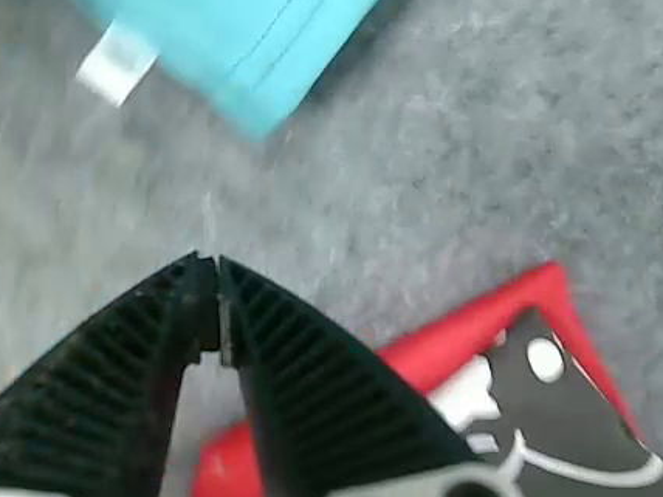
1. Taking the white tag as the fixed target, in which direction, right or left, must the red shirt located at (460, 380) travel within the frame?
Left.
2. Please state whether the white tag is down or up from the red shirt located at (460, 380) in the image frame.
Up.
